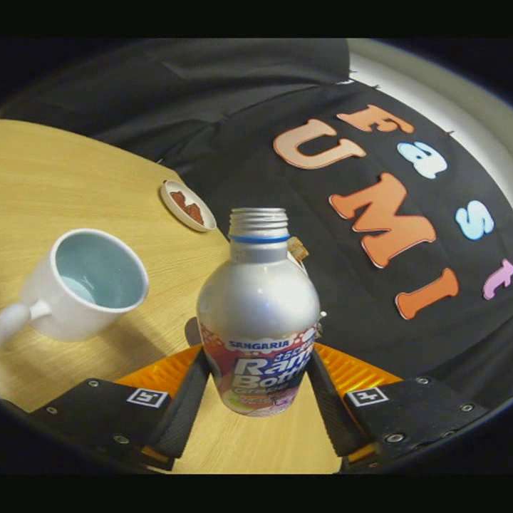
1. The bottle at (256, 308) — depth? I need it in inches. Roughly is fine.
4in
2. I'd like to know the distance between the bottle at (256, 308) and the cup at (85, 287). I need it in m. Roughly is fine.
0.19m
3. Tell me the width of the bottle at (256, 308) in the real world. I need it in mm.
63mm
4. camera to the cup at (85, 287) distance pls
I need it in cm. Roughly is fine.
18cm
